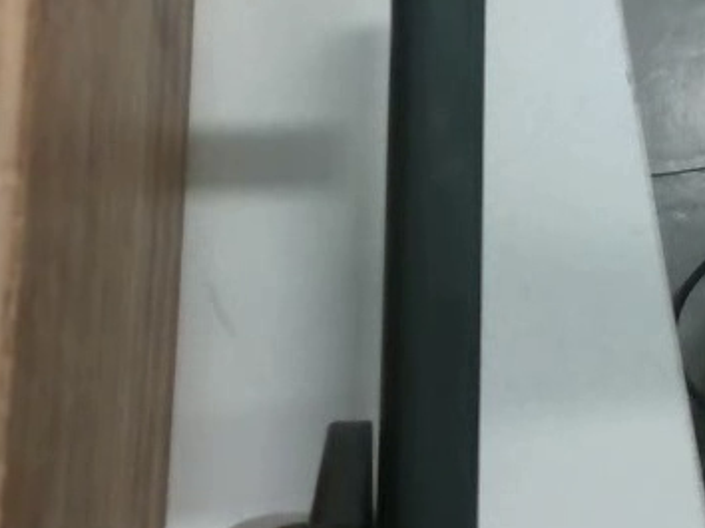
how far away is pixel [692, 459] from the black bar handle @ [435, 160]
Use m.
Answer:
0.109 m
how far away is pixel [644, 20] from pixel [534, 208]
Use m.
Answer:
0.630 m
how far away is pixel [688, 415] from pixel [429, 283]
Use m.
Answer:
0.101 m
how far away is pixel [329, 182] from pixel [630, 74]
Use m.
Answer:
0.071 m
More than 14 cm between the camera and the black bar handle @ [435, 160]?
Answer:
yes
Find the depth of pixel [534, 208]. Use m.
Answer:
0.261 m
